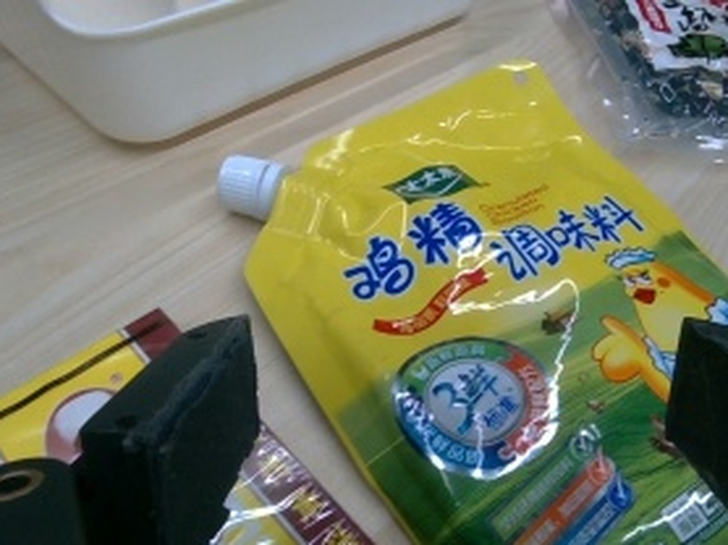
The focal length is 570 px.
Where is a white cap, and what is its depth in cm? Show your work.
Position in the image: (250, 176)
Opposite edges: (221, 176), (276, 194)
Size in the image = sqrt((276 - 221)**2 + (194 - 176)**2) = 58 px
True size ~ 2.0 cm
Distance from the camera = focal length * true size / size in the image = 570 * 2.0 / 58 = 19.7 cm
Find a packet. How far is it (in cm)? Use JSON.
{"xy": [480, 279], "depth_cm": 17.5}
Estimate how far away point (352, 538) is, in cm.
12.0
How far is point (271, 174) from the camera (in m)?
0.193
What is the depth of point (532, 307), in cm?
16.8
